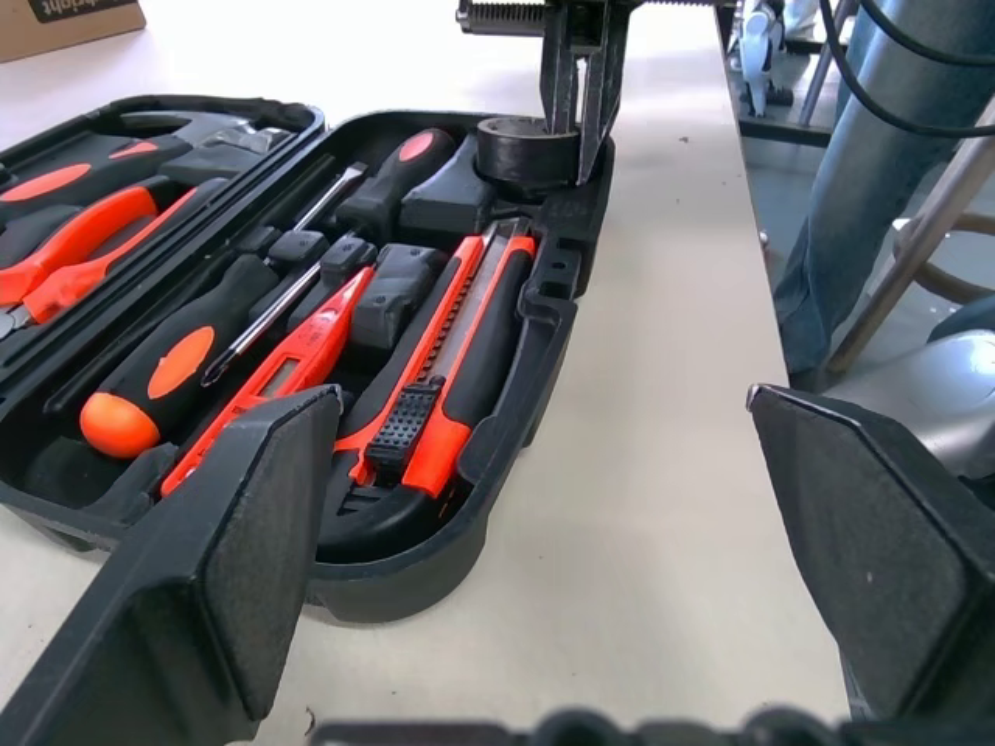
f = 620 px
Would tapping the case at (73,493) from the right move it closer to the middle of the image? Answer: no
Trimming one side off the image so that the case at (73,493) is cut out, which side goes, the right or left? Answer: left
